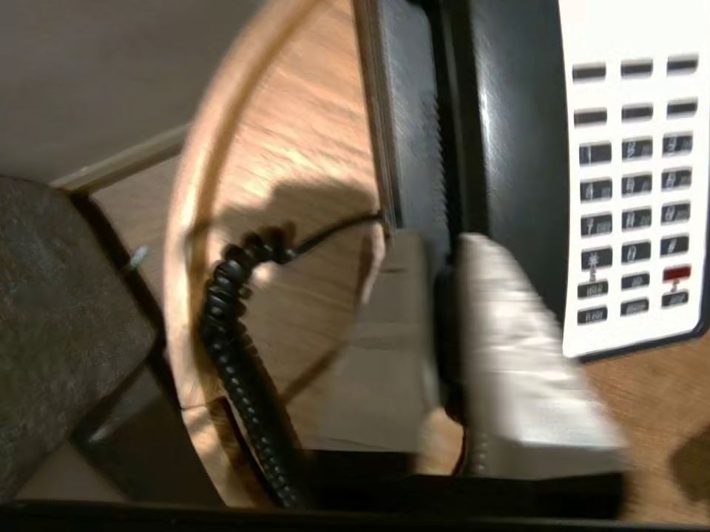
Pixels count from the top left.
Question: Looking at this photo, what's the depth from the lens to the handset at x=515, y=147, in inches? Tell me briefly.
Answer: I'd estimate 6.3 inches.

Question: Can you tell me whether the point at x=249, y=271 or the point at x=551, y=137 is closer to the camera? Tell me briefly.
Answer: The point at x=551, y=137, by the look of it.

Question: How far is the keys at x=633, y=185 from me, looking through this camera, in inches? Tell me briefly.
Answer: About 7.2 inches from the camera.

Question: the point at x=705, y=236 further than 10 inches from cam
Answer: nope

